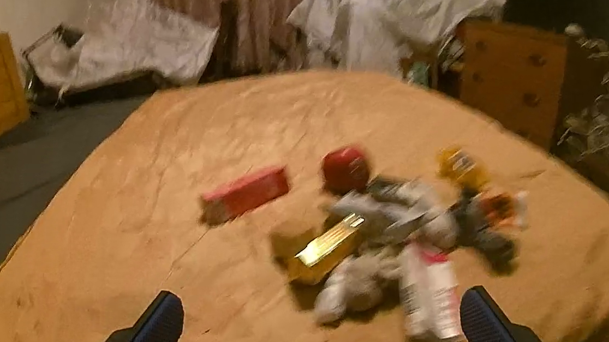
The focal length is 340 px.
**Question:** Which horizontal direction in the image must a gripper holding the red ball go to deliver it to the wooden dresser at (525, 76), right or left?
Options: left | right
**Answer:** right

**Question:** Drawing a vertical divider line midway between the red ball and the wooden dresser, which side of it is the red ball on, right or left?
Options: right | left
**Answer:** left

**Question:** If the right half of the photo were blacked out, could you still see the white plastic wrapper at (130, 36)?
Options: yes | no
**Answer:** yes

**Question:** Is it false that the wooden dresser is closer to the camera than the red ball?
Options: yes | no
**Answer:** yes

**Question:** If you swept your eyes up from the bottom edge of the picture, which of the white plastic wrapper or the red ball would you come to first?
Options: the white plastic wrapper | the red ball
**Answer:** the red ball

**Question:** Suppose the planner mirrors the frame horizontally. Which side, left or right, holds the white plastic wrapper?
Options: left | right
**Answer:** right

